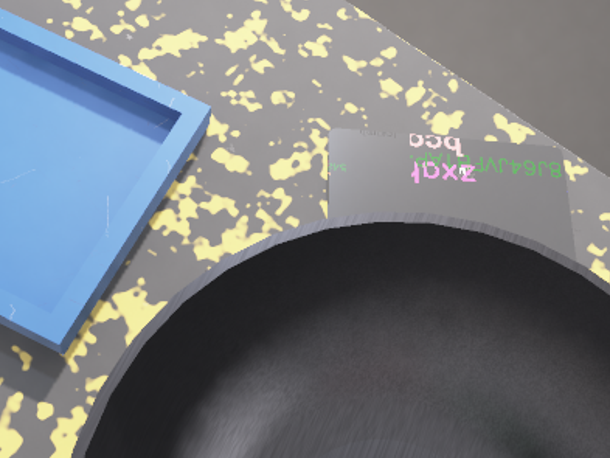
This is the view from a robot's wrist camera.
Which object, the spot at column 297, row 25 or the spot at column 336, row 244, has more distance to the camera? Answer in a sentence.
Out of the spot at column 297, row 25 and the spot at column 336, row 244, the one further from the camera is the spot at column 297, row 25.
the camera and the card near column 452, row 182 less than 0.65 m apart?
Yes.
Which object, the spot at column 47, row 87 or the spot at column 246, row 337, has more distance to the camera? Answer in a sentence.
Of the spot at column 47, row 87 and the spot at column 246, row 337, the more distant from the viewpoint is the spot at column 47, row 87.
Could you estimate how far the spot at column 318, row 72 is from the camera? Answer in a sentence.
The spot at column 318, row 72 sits 0.308 m from the camera.
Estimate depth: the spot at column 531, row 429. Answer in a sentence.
From the viewpoint of this photo, the spot at column 531, row 429 is 0.245 m away.
